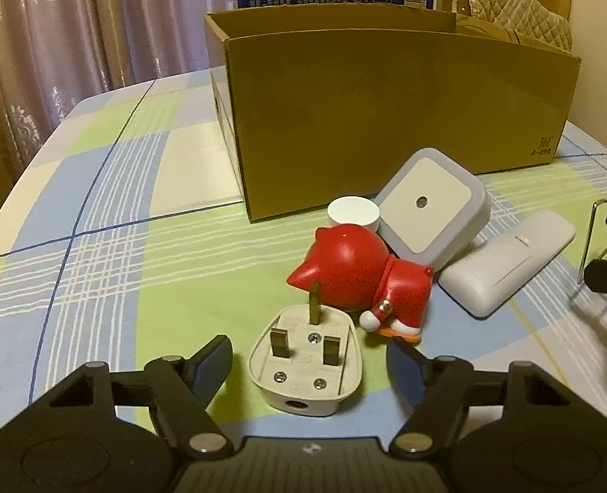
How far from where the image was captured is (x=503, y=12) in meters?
0.567

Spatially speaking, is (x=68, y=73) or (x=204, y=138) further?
(x=68, y=73)

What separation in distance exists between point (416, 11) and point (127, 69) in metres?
1.202

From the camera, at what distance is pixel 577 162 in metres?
0.323

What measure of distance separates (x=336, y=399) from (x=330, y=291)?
0.170ft

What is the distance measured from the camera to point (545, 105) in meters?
0.255

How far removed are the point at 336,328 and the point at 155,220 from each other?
173 mm

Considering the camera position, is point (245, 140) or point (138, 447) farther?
point (245, 140)

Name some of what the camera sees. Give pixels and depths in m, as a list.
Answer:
- white remote-like bar (509, 261): 0.185 m
- small white-lidded jar (353, 212): 0.204 m
- square white night light (433, 205): 0.192 m
- white three-pin plug (308, 367): 0.143 m

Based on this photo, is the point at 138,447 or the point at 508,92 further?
the point at 508,92

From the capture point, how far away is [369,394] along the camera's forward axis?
0.151m

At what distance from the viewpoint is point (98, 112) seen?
0.467 m

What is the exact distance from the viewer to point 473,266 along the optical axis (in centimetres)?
18.6

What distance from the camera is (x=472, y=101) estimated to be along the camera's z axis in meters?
0.231

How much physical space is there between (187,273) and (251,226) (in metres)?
0.057

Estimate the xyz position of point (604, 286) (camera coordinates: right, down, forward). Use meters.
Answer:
(0.160, 0.020, 0.135)

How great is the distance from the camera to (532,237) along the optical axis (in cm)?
20.7

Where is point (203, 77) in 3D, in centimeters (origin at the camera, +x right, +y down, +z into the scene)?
(-17.4, -29.6, 54.7)
